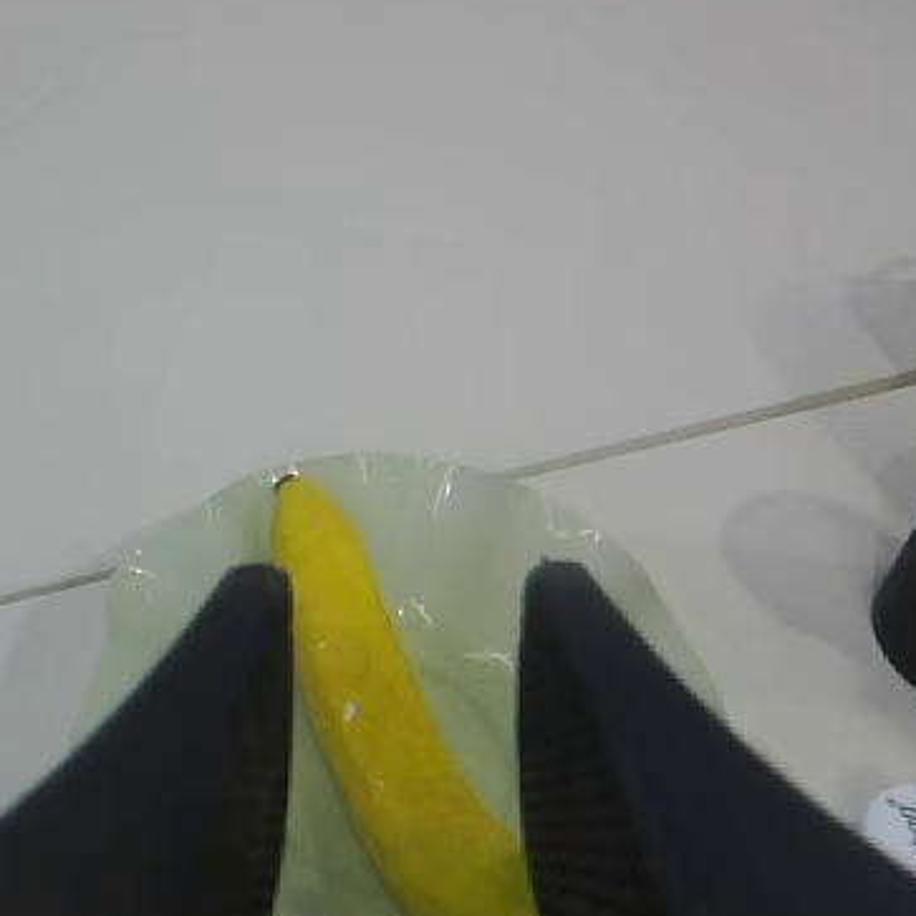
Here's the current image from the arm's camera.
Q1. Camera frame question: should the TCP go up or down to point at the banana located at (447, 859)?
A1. down

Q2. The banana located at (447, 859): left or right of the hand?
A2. right

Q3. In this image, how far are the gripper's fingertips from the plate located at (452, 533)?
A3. 386 mm

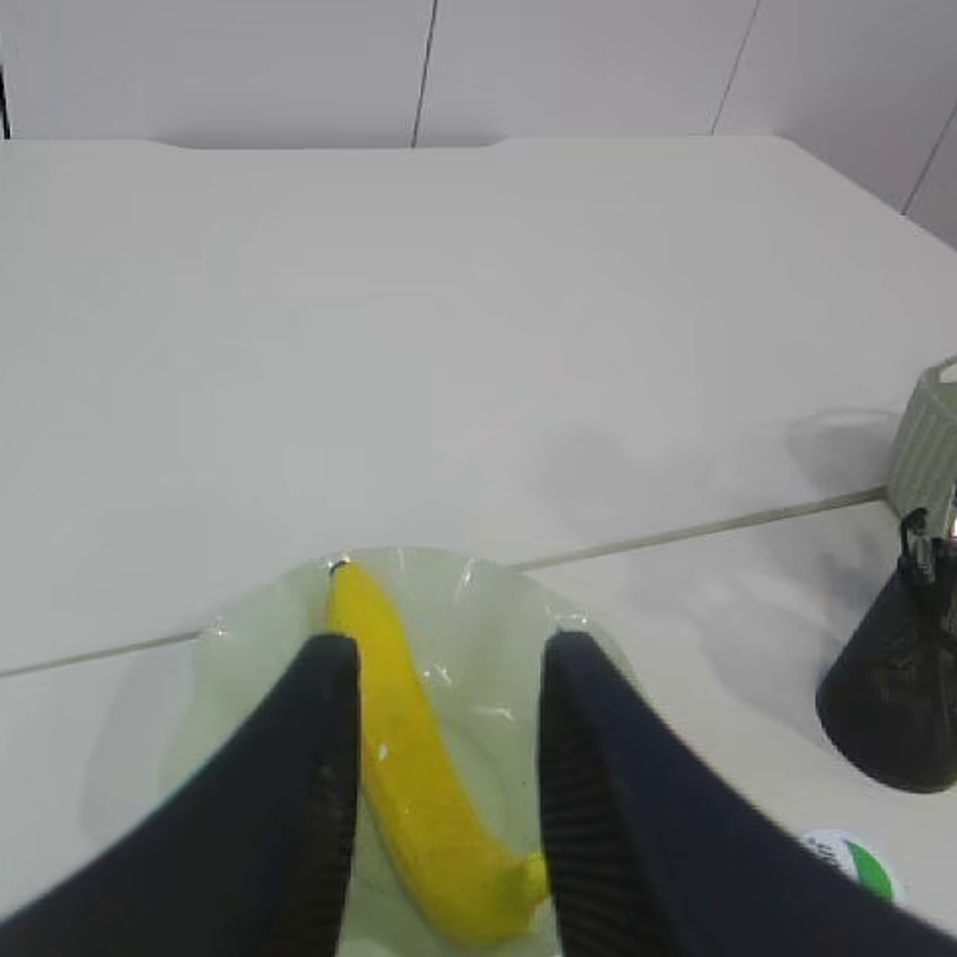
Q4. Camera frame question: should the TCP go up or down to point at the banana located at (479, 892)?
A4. down

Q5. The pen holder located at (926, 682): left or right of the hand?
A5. right

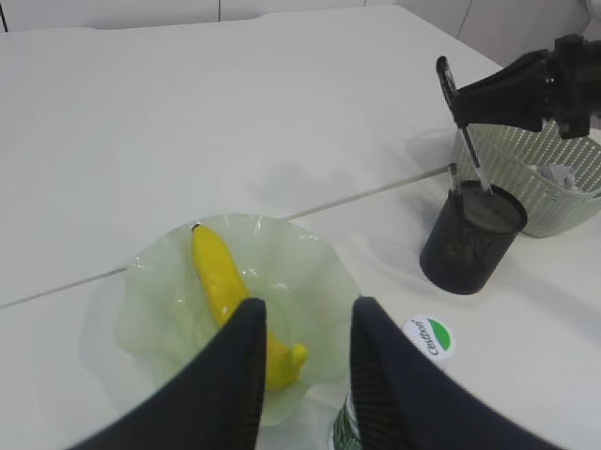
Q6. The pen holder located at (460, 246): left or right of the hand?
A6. right

